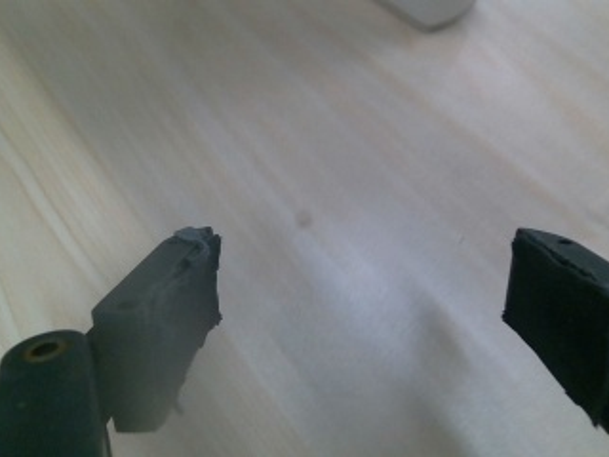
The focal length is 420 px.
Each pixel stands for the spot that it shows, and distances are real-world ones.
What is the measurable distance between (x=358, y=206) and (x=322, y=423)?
70mm

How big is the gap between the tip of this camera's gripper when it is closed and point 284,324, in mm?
35

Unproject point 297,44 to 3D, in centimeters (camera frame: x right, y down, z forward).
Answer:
(-0.3, -7.9, 17.7)

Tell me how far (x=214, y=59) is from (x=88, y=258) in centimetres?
9.4

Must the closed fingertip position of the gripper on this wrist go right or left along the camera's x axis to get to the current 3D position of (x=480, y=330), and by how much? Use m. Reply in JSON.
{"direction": "right", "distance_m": 0.040}

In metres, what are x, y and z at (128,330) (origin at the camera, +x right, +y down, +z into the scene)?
(-0.026, 0.015, 0.063)

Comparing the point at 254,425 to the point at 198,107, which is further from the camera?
the point at 198,107

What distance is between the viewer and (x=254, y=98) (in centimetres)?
16.5

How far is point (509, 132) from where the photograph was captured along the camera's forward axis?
15.6cm

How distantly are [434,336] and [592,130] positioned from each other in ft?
0.35

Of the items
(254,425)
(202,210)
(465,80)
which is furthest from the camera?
(465,80)

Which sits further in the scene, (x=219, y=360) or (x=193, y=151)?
(x=193, y=151)

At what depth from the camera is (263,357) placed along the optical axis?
0.12 meters

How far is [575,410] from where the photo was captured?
115 mm

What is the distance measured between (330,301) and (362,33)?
12.0cm

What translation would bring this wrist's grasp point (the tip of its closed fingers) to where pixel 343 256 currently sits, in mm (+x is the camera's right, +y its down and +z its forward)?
(-1, 3, 25)

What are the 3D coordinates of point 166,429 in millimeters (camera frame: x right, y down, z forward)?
(-38, 56, 116)

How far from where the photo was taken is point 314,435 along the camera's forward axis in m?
0.11

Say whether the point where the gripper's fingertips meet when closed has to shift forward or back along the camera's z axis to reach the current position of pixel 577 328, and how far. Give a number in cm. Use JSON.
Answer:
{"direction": "back", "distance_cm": 4.0}

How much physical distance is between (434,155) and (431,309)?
0.06 metres

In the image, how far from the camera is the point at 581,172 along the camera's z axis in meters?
0.15

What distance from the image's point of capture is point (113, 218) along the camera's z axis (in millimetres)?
144

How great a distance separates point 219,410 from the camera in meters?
0.12

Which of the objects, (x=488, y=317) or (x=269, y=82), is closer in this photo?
(x=488, y=317)

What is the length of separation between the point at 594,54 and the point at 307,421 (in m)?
0.19

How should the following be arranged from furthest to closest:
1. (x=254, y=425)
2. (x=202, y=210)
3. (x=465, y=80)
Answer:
(x=465, y=80) → (x=202, y=210) → (x=254, y=425)

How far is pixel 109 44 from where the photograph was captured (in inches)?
7.06
